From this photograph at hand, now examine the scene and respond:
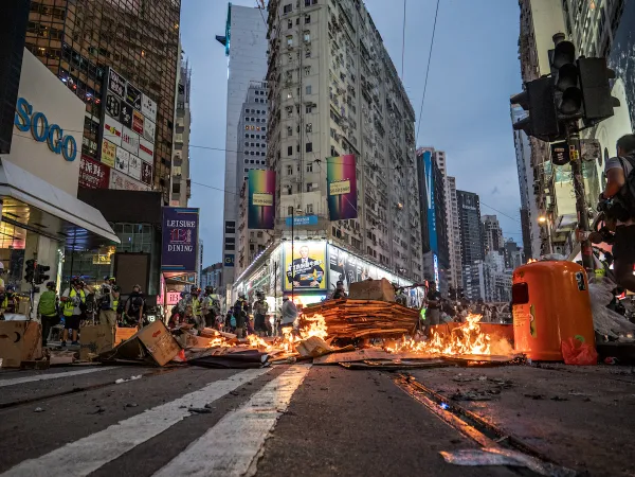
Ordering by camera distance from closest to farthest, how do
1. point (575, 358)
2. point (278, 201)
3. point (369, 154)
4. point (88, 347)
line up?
point (575, 358) → point (88, 347) → point (278, 201) → point (369, 154)

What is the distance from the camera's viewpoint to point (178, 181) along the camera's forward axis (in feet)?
236

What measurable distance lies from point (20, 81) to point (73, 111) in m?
3.74

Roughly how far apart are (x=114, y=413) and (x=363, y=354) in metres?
5.60

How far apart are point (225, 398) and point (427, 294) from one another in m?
11.1

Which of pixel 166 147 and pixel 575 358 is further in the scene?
pixel 166 147

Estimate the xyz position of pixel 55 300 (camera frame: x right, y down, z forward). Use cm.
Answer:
(-745, 176, 1271)

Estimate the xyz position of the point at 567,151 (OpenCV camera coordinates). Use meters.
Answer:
(3.95, -1.38, 7.05)

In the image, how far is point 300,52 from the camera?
60.9 m

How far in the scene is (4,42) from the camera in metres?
13.6

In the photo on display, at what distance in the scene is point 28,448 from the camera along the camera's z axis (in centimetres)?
197

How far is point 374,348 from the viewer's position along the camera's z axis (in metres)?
10.4

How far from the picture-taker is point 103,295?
1181 centimetres

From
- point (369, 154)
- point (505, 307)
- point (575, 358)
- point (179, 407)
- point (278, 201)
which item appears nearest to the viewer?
point (179, 407)

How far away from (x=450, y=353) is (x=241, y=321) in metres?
13.6

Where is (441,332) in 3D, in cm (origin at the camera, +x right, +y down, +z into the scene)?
(288, 217, 1034)

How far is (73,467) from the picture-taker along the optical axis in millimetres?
1635

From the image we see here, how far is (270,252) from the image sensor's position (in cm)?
4909

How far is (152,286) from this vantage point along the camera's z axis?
31469 mm

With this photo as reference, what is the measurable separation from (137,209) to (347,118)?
39.1m

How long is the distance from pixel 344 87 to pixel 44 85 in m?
51.3

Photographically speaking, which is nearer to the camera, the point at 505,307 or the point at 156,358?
the point at 156,358

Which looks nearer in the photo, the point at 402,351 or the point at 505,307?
the point at 402,351
